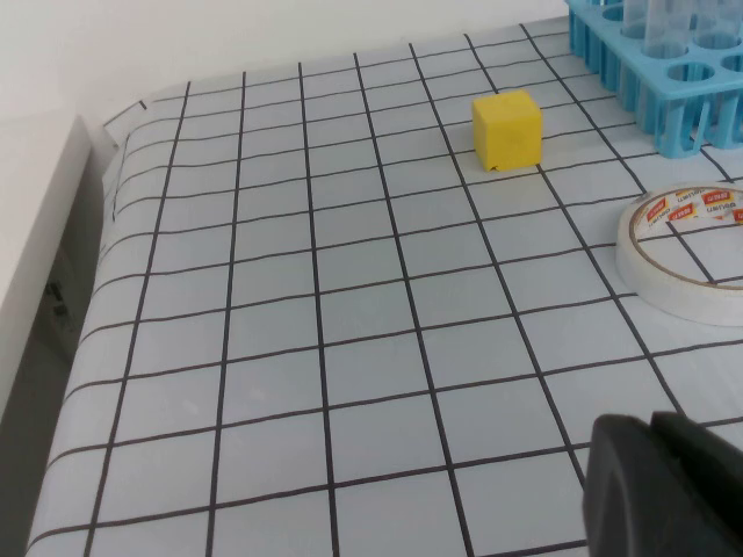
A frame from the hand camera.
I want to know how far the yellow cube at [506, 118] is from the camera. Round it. Around 0.45 m
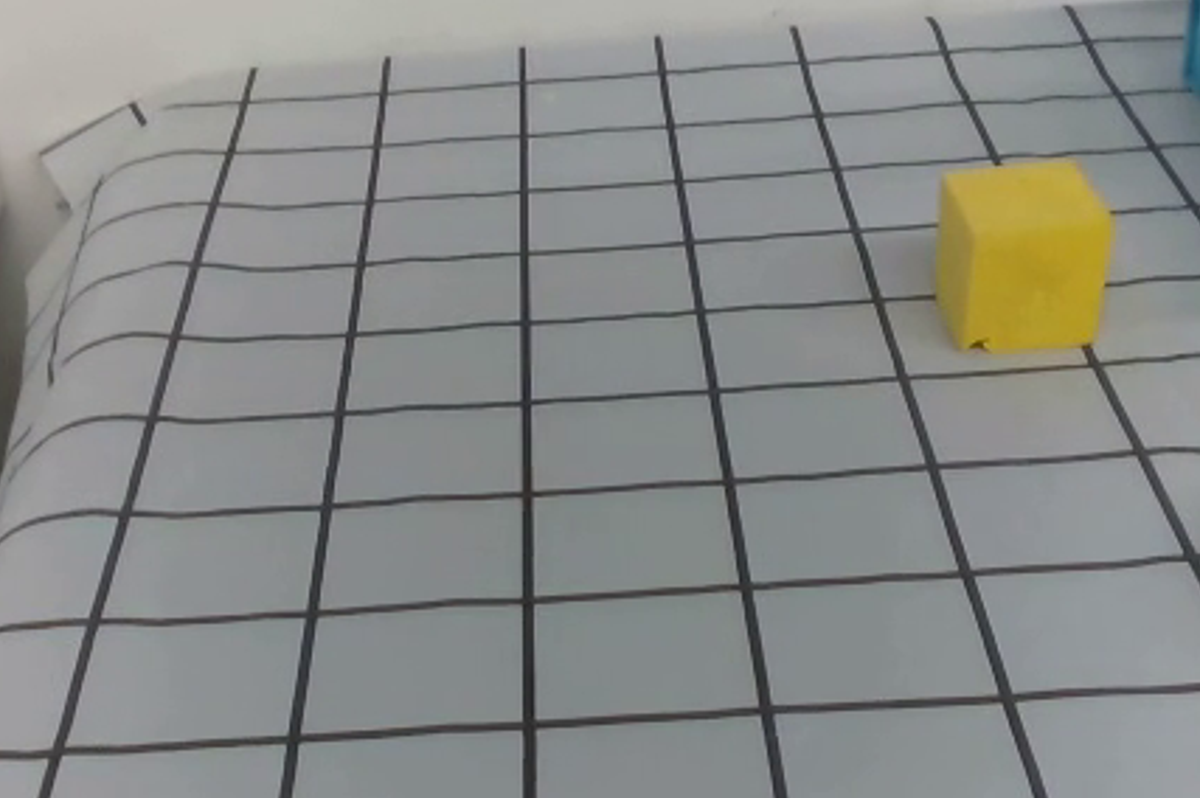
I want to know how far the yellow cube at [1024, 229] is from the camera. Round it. Around 0.45 m
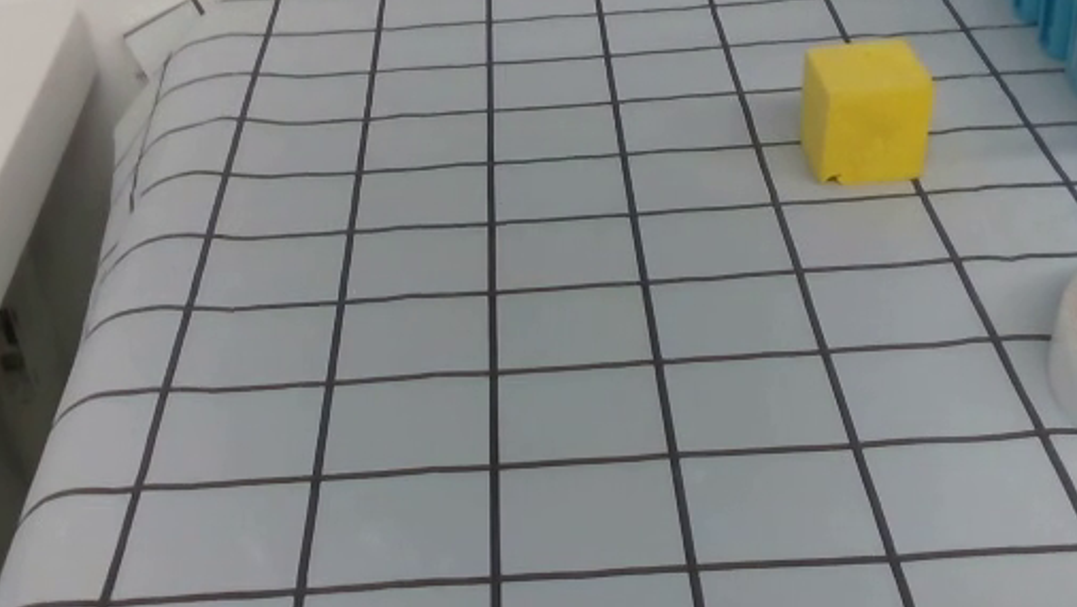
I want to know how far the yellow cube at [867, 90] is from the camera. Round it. Around 0.45 m
